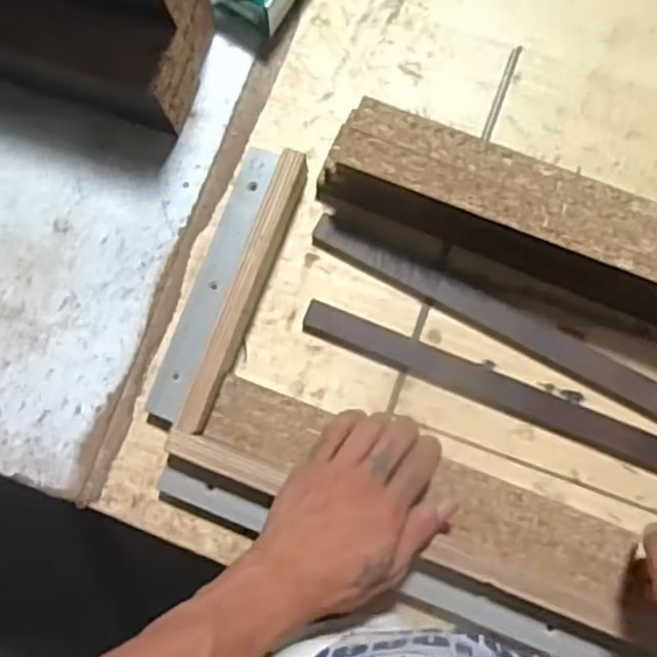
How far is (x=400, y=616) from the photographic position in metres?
0.53

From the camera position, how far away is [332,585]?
0.45 metres

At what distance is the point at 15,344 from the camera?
558 millimetres

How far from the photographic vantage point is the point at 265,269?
564 millimetres

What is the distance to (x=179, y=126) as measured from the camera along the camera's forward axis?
56.6cm

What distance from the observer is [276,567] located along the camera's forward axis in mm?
445

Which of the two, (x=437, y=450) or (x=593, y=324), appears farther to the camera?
(x=593, y=324)

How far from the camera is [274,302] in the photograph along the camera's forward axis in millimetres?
566

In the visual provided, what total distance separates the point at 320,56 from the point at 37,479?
1.318 feet

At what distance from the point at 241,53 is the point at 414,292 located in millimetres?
240

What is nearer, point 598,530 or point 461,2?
point 598,530

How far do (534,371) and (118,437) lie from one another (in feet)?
1.04

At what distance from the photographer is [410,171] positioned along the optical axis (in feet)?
1.62

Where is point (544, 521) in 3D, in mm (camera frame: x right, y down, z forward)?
(148, 134, 531)

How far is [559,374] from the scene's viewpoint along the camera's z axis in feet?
1.83

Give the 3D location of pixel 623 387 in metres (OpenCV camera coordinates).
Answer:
(0.213, 0.042, 0.560)

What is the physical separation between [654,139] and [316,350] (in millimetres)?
304

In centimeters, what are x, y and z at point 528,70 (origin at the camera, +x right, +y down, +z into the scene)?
(15.3, -20.2, 58.1)

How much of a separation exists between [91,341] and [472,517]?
312 mm

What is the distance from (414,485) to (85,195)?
1.110 ft
